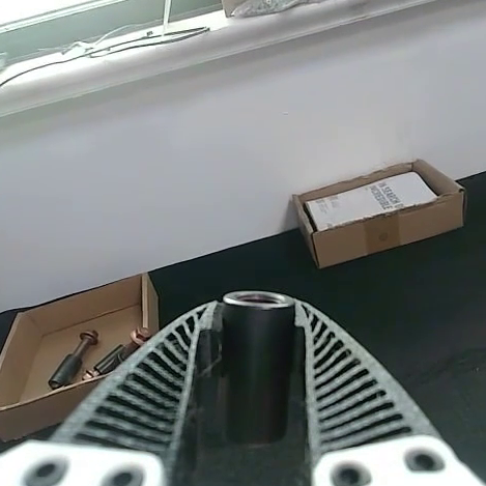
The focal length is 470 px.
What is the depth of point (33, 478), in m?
0.070
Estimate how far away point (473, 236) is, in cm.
53.7
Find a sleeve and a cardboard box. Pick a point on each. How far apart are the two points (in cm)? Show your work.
Sleeve: pixel (258, 370), depth ≈ 12.1 cm
Cardboard box: pixel (52, 334), depth ≈ 54.3 cm
Offset in the image plane ≈ 27.1 cm
Depth offset = 54.3 - 12.1 = 42.2 cm
Straight-line distance = √(offset in the image plane² + depth offset²) = √(27.1² + 42.2²) = 50.2 cm
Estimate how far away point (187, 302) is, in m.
0.545
